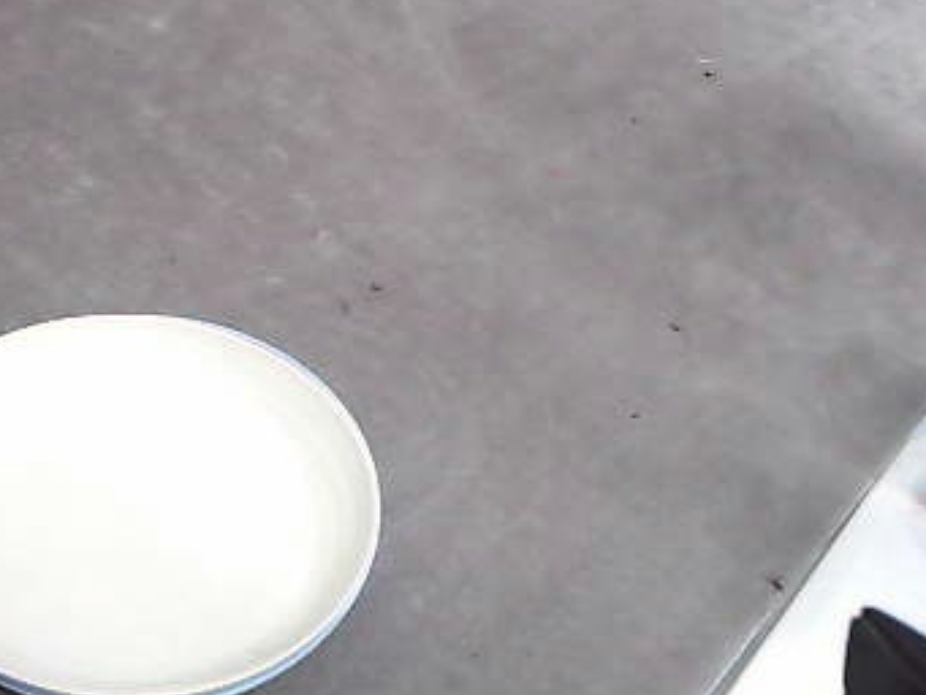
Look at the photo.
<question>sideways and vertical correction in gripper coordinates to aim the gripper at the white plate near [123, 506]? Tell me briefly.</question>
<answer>It's 4.7 inches to the left and 7.0 inches down.</answer>
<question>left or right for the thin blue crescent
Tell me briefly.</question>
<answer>Left, as far as I can tell.</answer>
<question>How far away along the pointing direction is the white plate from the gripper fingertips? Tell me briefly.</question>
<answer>Approximately 14.7 inches.</answer>
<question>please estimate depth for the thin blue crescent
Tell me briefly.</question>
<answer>Estimated at 19.9 inches.</answer>
